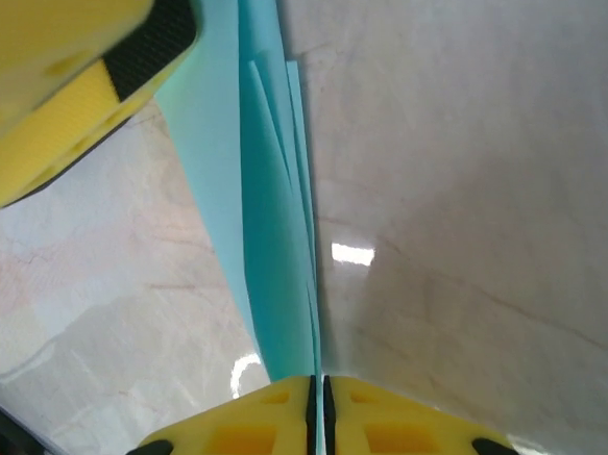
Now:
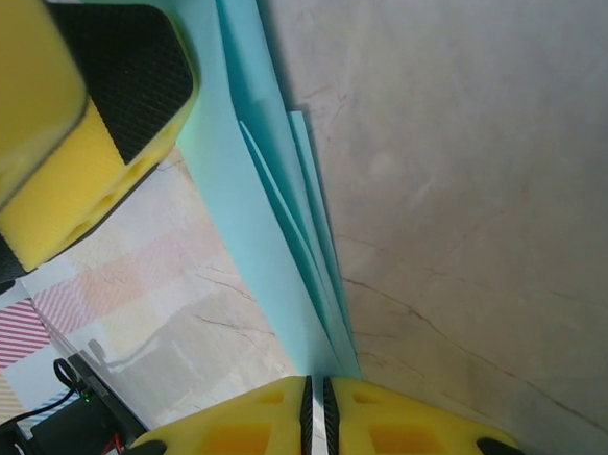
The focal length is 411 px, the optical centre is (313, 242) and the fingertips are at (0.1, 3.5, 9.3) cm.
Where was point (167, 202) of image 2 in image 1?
[128, 161]
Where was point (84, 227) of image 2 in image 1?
[46, 175]
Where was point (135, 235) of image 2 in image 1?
[76, 202]
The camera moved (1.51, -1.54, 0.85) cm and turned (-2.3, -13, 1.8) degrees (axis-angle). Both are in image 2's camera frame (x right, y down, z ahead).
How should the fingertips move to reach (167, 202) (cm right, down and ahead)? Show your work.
In image 1: (128, 161)
Lens distortion: small
With the camera's turn undone = (128, 161) rotated by (2.3, 13, -1.8) degrees = (228, 154)
Parallax in x = 228 - 167 = 61 px
Pixels from centre = 228 - 313 = -85 px
Depth = (focal length * move right - pixels from centre * move ahead) / parallax = (411 * 1.51 - (-85) * 0.85) / 61 = (620.61 - (-72.25)) / 61 = 692.86 / 61 = 11.4 cm
Right of the camera = (x - centre x) * depth / focal length = (167 - 313) * 11.4 / 411 = -4.0 cm
Down from the camera = (y - centre y) * depth / focal length = (202 - 242) * 11.4 / 411 = -1.1 cm
Offset = (right, down, depth) - fingertips = (-4.0, -1.1, 11.4) - (0.1, 3.5, 9.3) = (-4.1, -4.6, 2.1) cm
Would closing now pinch that exact spot? no
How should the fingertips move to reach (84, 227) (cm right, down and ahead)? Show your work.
In image 1: (46, 175)
Lens distortion: small
With the camera's turn undone = (46, 175) rotated by (2.3, 13, -1.8) degrees = (160, 172)
Parallax in x = 160 - 84 = 76 px
Pixels from centre = 160 - 313 = -153 px
Depth = (focal length * move right - pixels from centre * move ahead) / parallax = (411 * 1.51 - (-153) * 0.85) / 76 = (620.61 - (-130.05)) / 76 = 750.66 / 76 = 9.9 cm
Right of the camera = (x - centre x) * depth / focal length = (84 - 313) * 9.9 / 411 = -5.5 cm
Down from the camera = (y - centre y) * depth / focal length = (227 - 242) * 9.9 / 411 = -0.4 cm
Offset = (right, down, depth) - fingertips = (-5.5, -0.4, 9.9) - (0.1, 3.5, 9.3) = (-5.6, -3.9, 0.6) cm
Would closing now pinch that exact spot? no
